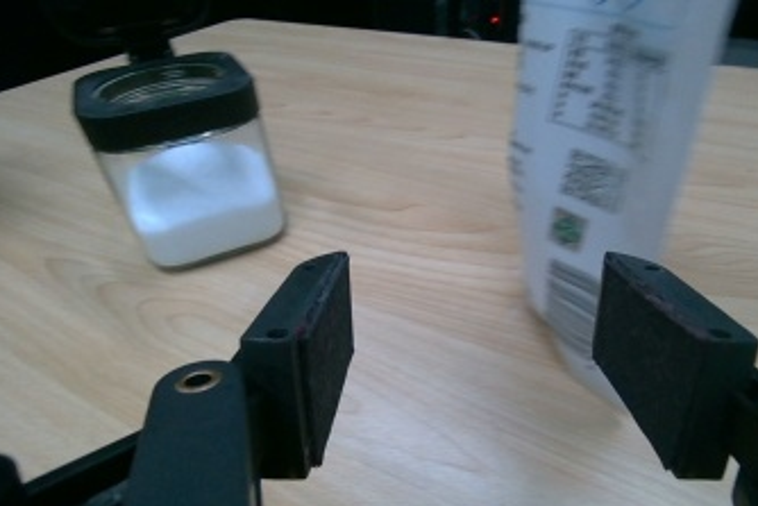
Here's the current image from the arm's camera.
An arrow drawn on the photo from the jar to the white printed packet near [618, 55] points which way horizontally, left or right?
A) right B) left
A
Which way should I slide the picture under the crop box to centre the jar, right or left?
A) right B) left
A
